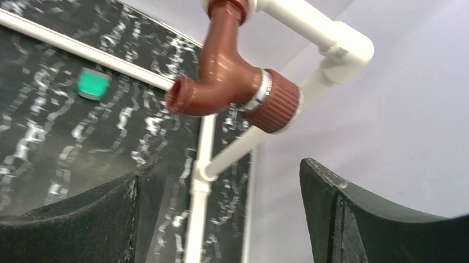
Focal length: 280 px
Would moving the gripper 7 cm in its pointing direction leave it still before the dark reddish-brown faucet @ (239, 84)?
no
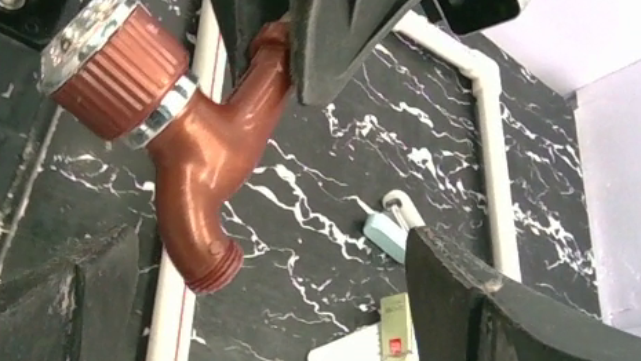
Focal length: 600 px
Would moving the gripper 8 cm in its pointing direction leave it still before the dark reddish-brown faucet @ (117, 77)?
no
